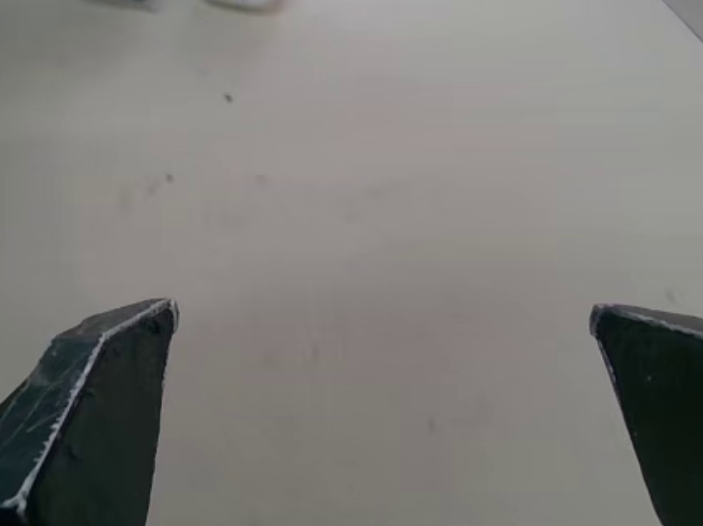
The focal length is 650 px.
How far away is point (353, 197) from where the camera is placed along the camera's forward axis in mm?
264

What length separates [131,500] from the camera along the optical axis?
79mm

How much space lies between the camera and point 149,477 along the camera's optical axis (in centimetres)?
8.7

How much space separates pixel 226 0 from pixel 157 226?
0.500 feet

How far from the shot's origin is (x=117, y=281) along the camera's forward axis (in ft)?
0.762

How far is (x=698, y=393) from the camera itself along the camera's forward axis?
76 millimetres

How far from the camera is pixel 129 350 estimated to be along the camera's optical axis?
0.082 metres

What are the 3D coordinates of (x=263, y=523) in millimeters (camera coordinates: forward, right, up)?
(182, -25, -73)

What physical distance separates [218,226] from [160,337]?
158mm

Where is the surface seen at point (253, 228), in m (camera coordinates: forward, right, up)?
(0.251, -0.038, 0.014)

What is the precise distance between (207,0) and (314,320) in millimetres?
202

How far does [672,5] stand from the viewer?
370 millimetres

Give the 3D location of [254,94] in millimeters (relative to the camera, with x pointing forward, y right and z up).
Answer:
(298, -45, 78)

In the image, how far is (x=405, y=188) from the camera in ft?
0.883

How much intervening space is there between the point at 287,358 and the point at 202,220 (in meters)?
0.070

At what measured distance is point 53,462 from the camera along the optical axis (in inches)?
2.39

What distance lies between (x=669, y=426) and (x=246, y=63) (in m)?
0.271

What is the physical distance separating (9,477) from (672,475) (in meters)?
0.077
